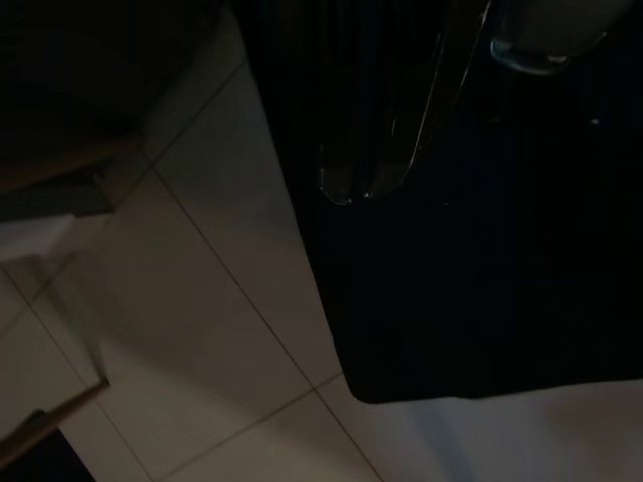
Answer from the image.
If you measured from the camera, how much farther would the point at column 125, row 351 be than the point at column 352, row 420? Round it.
15 centimetres
Pick the farther one: the point at column 42, row 221 or the point at column 122, row 240.
the point at column 122, row 240
Depth of the point at column 199, row 63 from the viewer? Round it.
77 centimetres
Depth estimate for the point at column 132, row 206, please. Round it.
88 centimetres
Taking depth into account, what's the distance between the point at column 163, row 125 and the point at column 122, row 240? Round it.
28 centimetres
